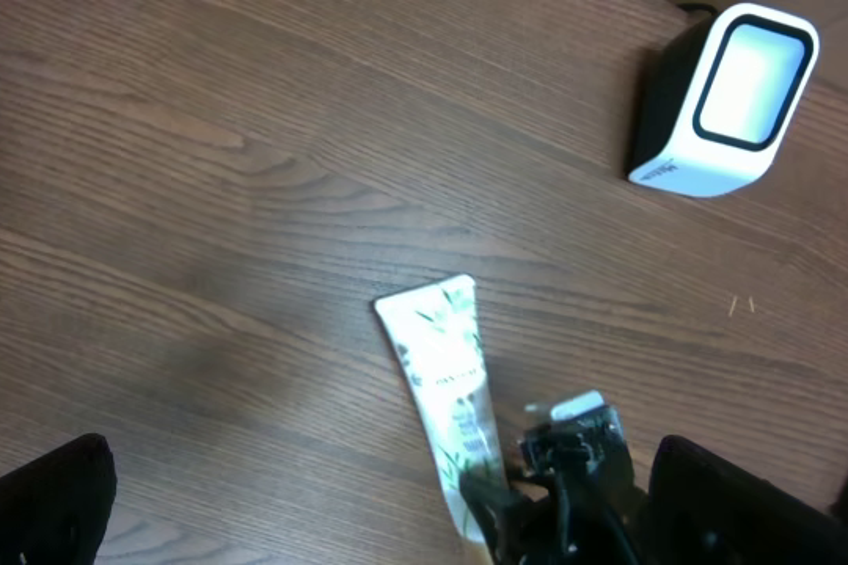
From the jaws, how far left or right is the tube? (Unit: inches)
Answer:
right: 1.7 inches
Ignoring left-right and up-down, how far ahead of the fingers along the gripper's pointing direction is the white barcode scanner? (Unit: inches)
Answer:
about 12.6 inches
Ignoring left-right and up-down, how far ahead of the fingers along the gripper's pointing direction is the tube? (Unit: inches)
Answer:
about 10.5 inches
Point the gripper at the white barcode scanner: going by the camera picture, up or down?
Answer:
up
